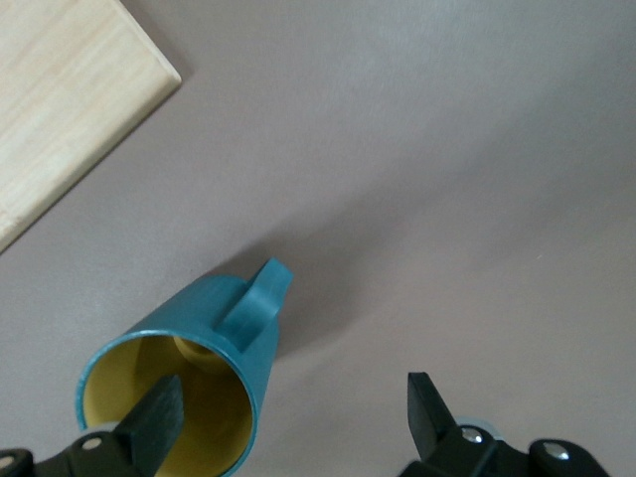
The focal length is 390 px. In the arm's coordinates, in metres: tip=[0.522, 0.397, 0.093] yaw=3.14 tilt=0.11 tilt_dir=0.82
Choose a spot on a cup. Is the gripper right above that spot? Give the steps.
Cup: at (213, 335)
Going straight down, the gripper lands at: (312, 303)
Error right in the image: about -0.034 m
Error up in the image: about 0.020 m, after correcting for the viewing angle (in raw pixels, the point is below the landing spot)
Image right, in the arm's axes = (cos(yaw), sin(yaw)) = (cos(3.14), sin(3.14)) = (-1.000, 0.002)
Image up, in the arm's axes = (-sin(yaw), cos(yaw)) = (-0.002, -1.000)
Move = error right * image right + error up * image up = -0.034 * (-1.000, 0.002) + 0.020 * (-0.002, -1.000) = (0.034, -0.020) m
New position = tip + move = (0.522, 0.397) + (0.034, -0.020) = (0.556, 0.377) m
Distance to move = sqrt(0.034^2 + (-0.020)^2) = 0.039 m
Lined up (within 0.02 m)? 0.039 >= 0.02, so no
